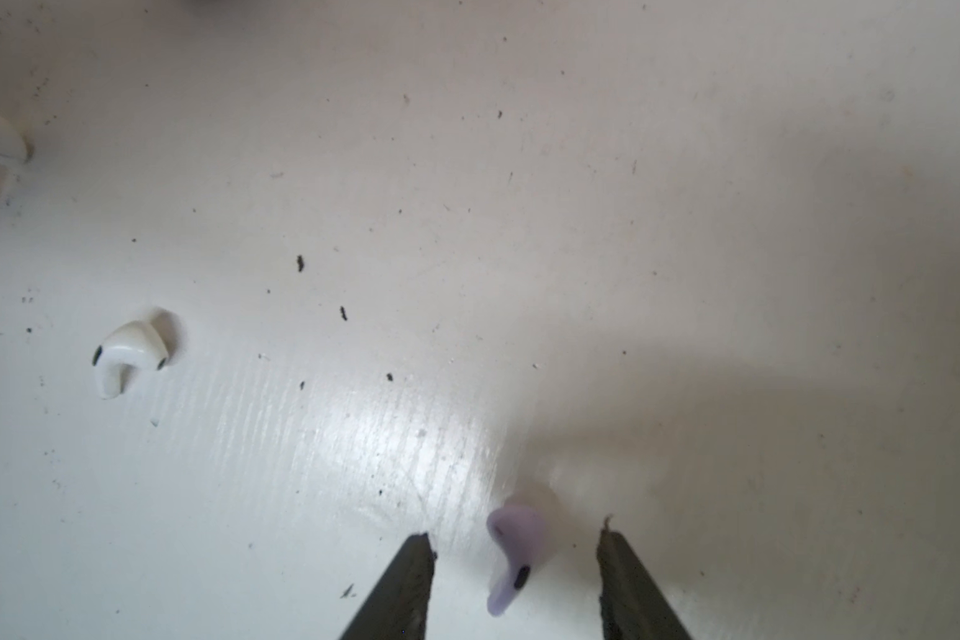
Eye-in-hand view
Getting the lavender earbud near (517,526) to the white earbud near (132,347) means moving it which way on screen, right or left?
left
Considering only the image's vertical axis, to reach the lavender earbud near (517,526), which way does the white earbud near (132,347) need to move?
down
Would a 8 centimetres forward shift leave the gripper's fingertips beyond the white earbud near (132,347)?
yes
